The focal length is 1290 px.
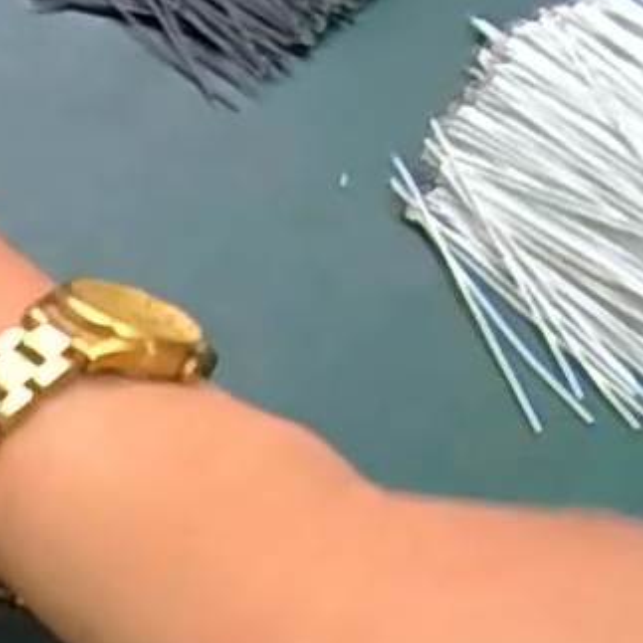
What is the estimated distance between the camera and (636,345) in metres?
0.303

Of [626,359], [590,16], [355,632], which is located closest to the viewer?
[355,632]

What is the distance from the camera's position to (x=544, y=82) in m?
0.324

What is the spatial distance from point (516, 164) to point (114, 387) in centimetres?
14.5

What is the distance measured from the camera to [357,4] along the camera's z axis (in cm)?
36.3

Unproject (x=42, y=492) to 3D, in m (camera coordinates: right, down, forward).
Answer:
(-0.043, 0.026, 0.198)

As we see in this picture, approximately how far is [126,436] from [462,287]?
13.6 cm

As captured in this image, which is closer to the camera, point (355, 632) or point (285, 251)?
point (355, 632)

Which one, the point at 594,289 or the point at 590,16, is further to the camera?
the point at 590,16

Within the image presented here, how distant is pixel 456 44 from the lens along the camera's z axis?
0.357 metres

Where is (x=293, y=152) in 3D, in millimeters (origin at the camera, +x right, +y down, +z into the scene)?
(-7, -44, 339)

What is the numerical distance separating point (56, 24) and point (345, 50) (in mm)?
84

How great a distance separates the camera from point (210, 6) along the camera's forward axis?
36.3cm

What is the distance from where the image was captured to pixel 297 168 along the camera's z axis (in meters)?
0.336

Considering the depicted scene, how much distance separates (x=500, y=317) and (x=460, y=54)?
8.2cm

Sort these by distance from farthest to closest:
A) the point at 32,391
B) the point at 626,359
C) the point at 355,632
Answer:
the point at 626,359
the point at 32,391
the point at 355,632

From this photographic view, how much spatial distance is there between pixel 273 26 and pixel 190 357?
16.5 cm

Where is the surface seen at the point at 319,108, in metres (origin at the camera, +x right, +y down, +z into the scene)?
(0.000, -0.057, 0.345)

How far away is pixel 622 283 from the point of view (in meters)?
0.307

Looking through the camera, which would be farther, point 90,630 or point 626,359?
point 626,359

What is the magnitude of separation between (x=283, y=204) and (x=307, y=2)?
0.064 metres

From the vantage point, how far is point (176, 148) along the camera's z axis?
0.344 metres

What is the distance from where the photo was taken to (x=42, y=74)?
1.187ft
